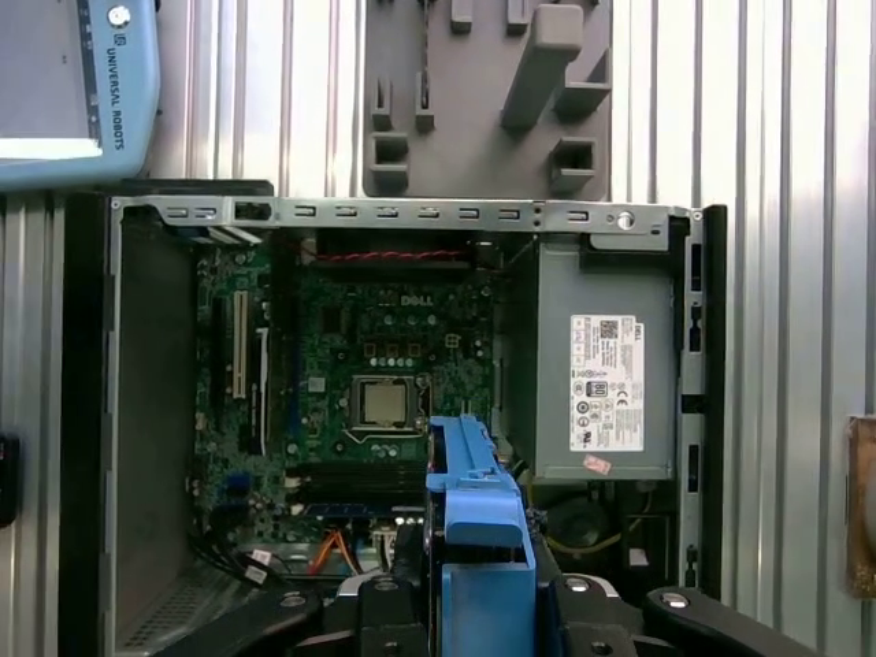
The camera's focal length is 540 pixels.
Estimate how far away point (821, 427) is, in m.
0.470
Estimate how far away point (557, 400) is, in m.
0.308
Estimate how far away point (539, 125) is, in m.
0.460
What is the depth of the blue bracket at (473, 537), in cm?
12.2
